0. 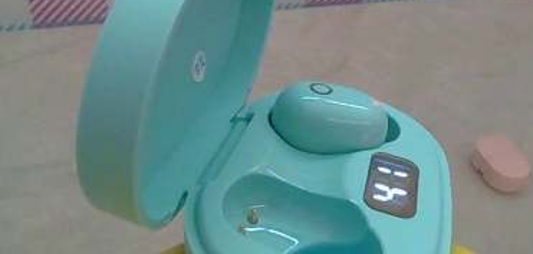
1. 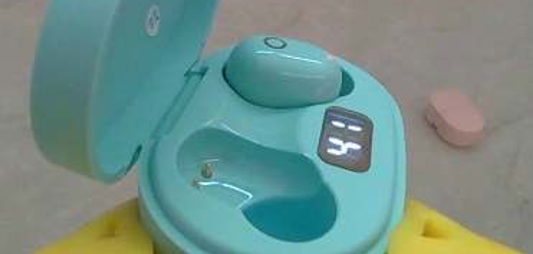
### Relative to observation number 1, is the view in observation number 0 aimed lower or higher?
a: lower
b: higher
b: higher

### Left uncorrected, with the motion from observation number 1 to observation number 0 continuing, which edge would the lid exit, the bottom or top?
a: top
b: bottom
b: bottom

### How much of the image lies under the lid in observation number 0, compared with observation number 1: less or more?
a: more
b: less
b: less

